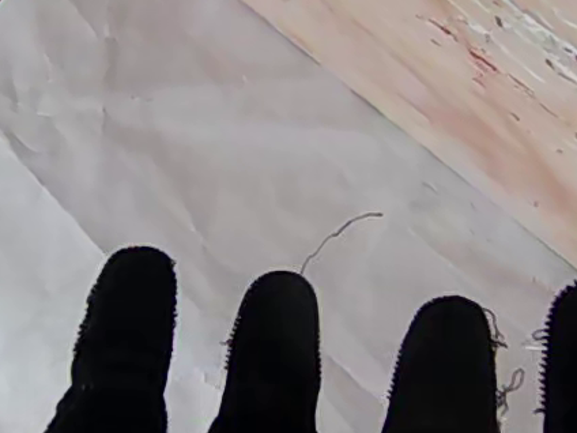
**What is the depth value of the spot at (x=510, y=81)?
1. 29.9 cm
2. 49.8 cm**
1

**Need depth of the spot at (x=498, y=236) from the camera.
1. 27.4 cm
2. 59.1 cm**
2

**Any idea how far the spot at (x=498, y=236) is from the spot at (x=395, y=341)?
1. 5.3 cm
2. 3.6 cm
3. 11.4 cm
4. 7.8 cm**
3

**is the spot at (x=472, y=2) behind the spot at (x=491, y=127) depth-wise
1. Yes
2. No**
2

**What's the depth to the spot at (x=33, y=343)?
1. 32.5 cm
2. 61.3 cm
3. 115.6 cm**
2

